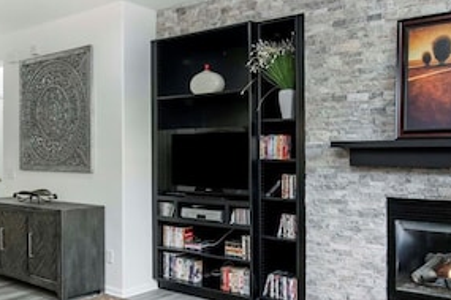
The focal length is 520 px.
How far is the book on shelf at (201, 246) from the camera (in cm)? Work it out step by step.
Edges: (183, 245), (215, 246)
True size: about 27.6 cm
Apparent size = sqrt((215 - 183)^2 + (246 - 245)^2) = 32 px
Depth = focal length * true size / apparent size = 520 * 27.6 / 32 = 448.5 cm
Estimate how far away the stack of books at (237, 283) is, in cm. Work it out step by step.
Edges: (219, 279), (250, 279)
True size: about 24.9 cm
Apparent size = 250 - 219 = 31 px
Depth = focal length * true size / apparent size = 520 * 24.9 / 31 = 417.7 cm
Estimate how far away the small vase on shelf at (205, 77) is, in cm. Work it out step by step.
Edges: (189, 83), (225, 83)
True size: about 30.6 cm
Apparent size = 225 - 189 = 36 px
Depth = focal length * true size / apparent size = 520 * 30.6 / 36 = 442.0 cm
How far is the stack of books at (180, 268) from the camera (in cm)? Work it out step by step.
Edges: (162, 264), (203, 272)
True size: about 37.3 cm
Apparent size = sqrt((203 - 162)^2 + (272 - 264)^2) = 42 px
Depth = focal length * true size / apparent size = 520 * 37.3 / 42 = 461.8 cm
